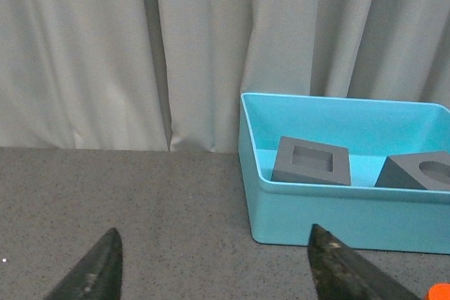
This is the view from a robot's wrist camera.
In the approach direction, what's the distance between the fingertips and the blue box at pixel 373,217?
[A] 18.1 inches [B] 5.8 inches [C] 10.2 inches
[C] 10.2 inches

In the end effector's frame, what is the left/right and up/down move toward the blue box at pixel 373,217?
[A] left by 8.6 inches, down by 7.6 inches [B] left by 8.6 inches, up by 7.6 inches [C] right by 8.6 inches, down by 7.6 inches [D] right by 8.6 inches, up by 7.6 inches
[C] right by 8.6 inches, down by 7.6 inches

